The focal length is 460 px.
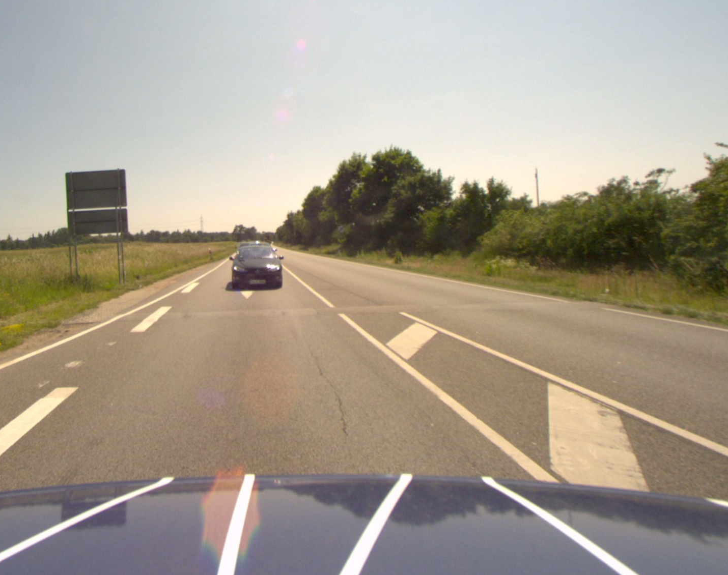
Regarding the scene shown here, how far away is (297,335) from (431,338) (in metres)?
2.20

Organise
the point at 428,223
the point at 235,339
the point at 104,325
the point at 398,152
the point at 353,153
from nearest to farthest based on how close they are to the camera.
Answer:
the point at 235,339, the point at 104,325, the point at 428,223, the point at 398,152, the point at 353,153

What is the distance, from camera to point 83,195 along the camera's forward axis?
15195mm

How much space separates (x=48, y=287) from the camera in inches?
503

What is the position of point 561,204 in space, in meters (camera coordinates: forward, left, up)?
(21.62, -7.83, 3.54)

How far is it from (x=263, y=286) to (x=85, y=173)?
8.23 metres

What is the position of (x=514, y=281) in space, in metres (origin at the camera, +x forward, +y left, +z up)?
(17.90, -4.92, 0.30)

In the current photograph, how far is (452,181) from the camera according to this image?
3844cm

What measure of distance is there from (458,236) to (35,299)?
24168 millimetres

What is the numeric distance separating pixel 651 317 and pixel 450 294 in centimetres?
465

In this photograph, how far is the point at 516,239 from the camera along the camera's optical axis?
24.5 meters

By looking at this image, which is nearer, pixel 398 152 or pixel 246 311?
pixel 246 311

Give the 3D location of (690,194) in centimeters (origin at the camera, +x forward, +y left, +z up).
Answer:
(1628, -926, 287)

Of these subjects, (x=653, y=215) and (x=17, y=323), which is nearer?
(x=17, y=323)

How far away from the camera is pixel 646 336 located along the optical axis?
8.91 m

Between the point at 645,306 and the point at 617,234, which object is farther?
the point at 617,234

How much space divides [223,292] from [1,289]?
21.9 feet

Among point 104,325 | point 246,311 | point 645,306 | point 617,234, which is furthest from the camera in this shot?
point 617,234

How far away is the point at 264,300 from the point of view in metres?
12.6

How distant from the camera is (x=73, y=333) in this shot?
8.24 meters

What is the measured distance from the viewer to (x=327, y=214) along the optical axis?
64.5 meters

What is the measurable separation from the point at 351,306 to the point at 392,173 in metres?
34.7

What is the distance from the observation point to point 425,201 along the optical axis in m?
37.6
